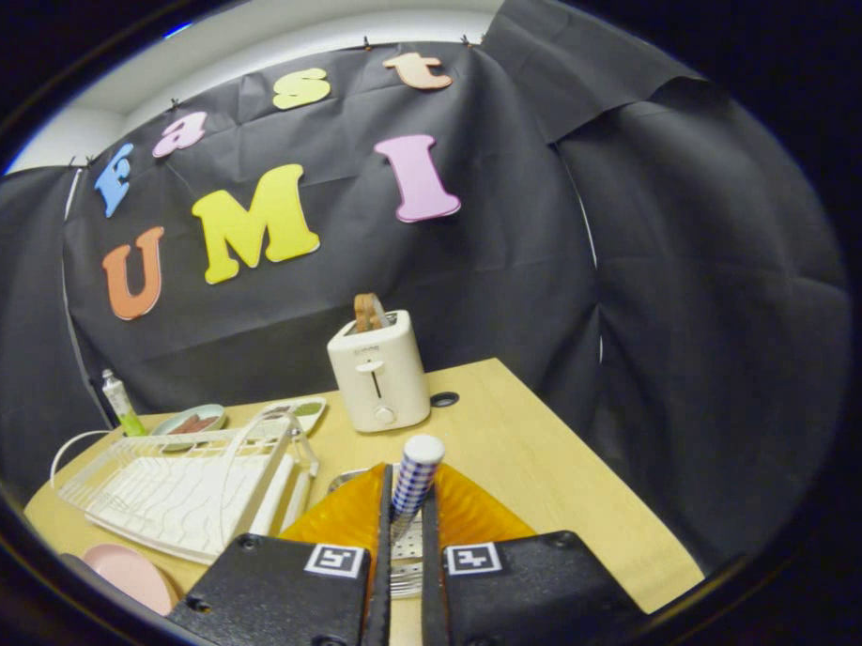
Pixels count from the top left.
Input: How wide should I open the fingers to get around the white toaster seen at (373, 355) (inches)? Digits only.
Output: 5
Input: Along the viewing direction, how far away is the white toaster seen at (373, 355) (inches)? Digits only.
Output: 15
